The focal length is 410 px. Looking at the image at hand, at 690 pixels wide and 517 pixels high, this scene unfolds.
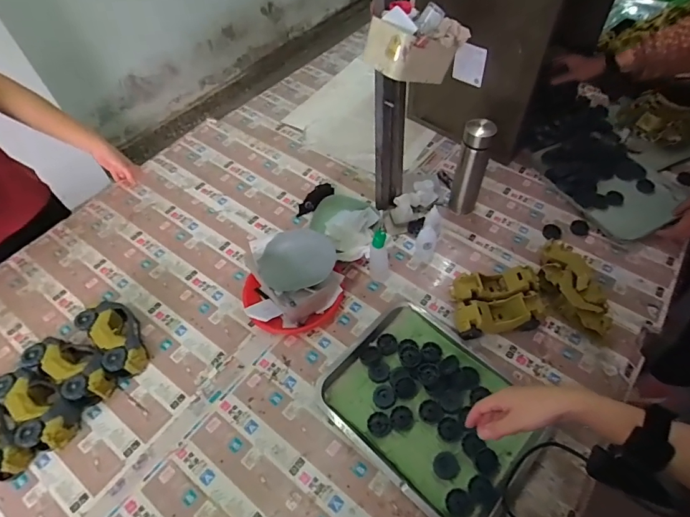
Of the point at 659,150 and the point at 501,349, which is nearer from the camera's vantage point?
the point at 501,349

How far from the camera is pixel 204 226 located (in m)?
1.032

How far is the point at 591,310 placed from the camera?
75.3cm

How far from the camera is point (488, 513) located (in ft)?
2.001

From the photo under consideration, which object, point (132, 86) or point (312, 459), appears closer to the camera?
point (312, 459)

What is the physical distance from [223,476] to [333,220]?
1.765ft

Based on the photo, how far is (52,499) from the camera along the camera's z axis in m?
0.713

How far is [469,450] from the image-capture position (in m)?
0.669

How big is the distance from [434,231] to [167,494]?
0.684 metres

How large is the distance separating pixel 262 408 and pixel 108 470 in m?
0.262

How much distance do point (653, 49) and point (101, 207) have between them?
1.450 meters

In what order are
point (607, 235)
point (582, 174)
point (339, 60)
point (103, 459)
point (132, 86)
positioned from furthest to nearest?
point (132, 86) → point (339, 60) → point (582, 174) → point (607, 235) → point (103, 459)

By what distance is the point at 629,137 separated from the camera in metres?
1.182

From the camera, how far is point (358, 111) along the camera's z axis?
120.8cm

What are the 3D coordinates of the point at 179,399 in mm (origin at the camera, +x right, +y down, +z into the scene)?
(-301, 259, 786)

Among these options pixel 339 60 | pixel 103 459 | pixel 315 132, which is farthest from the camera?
pixel 339 60

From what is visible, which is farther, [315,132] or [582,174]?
[315,132]

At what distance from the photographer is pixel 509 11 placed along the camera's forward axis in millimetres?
866

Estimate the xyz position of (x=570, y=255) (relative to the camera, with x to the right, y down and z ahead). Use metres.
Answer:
(0.474, -0.006, 0.833)

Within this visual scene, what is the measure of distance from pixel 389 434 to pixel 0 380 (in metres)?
0.687

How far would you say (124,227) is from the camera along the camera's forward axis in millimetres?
1050

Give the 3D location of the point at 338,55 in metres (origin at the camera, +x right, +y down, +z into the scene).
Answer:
(-0.018, -0.724, 1.486)

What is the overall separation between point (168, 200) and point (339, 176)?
43.7 centimetres
